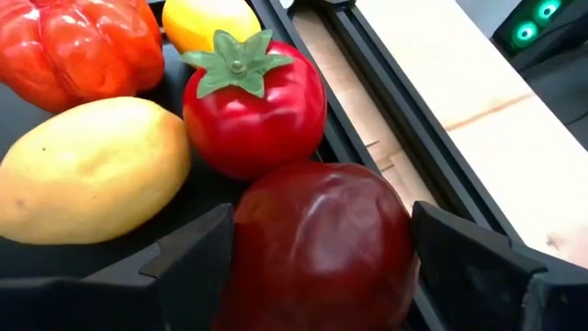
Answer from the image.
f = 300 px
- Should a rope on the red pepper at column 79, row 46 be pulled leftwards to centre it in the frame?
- no
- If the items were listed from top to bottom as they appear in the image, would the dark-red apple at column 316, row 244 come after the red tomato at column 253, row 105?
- yes
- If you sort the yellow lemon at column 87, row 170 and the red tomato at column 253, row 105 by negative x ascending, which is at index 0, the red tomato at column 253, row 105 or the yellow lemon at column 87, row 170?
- the red tomato
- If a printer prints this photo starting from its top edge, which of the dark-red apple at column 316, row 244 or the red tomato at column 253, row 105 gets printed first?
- the red tomato
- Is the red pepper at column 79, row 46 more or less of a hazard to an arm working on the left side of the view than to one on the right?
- more
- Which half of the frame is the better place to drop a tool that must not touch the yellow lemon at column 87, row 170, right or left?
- right
